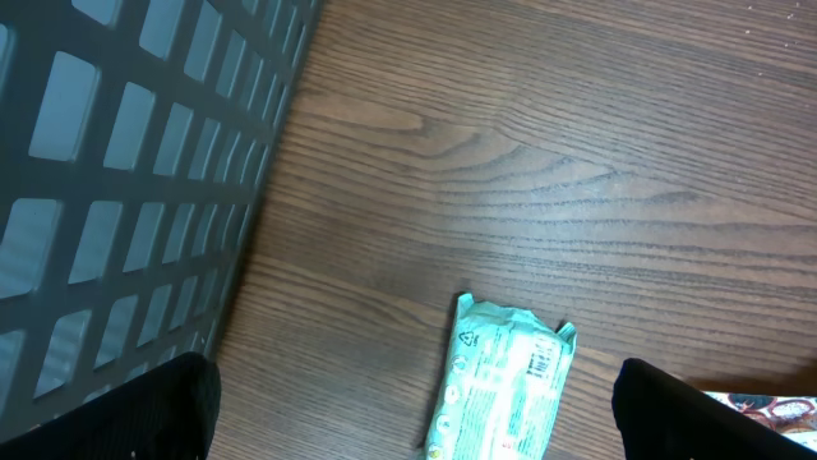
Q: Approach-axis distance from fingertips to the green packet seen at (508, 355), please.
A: 12.7 centimeters
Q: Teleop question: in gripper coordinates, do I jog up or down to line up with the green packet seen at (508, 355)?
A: down
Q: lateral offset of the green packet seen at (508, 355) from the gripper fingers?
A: right 6.2 centimeters
